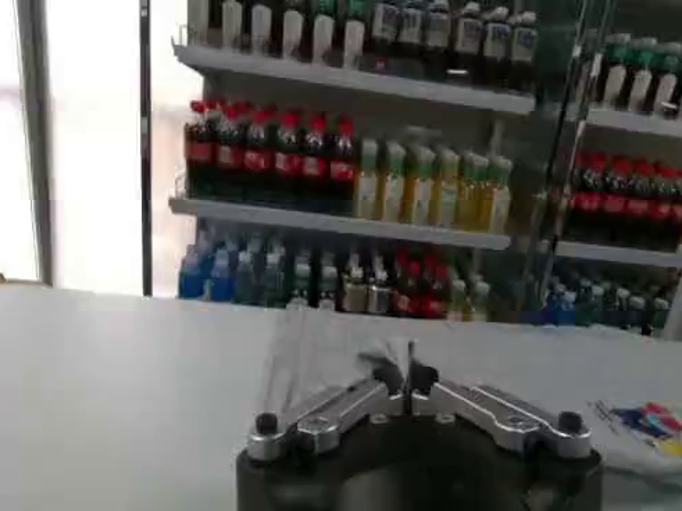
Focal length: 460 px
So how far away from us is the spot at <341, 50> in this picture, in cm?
Around 114.1 centimeters
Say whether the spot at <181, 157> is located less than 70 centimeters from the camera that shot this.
Nope
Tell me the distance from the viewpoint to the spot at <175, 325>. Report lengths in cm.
Around 40.6 centimeters
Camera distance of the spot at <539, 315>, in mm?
Around 1273 millimeters
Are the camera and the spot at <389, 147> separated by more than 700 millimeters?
Yep
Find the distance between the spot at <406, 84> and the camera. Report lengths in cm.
Around 111.4 centimeters
